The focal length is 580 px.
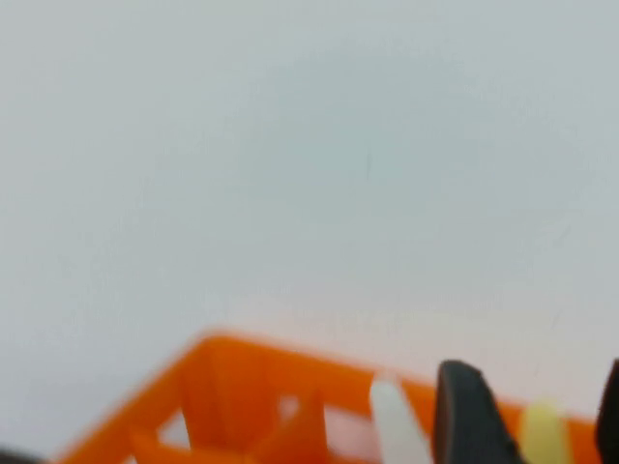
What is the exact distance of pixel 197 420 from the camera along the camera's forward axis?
0.949ft

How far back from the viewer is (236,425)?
1.006ft

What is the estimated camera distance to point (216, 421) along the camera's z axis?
0.297 m

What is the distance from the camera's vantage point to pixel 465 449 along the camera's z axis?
0.272 feet

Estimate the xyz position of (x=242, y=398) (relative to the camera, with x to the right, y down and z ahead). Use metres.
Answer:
(-0.030, 0.082, 0.299)

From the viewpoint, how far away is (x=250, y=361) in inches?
11.55

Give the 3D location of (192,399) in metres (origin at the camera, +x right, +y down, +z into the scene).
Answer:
(-0.053, 0.079, 0.286)

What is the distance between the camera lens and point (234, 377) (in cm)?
29.5

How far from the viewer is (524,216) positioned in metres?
0.258

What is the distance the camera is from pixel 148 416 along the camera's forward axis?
267mm

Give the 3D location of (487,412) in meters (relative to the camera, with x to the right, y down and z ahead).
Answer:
(0.029, 0.027, 0.093)

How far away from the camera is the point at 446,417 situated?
93 mm

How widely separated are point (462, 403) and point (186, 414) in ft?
0.700
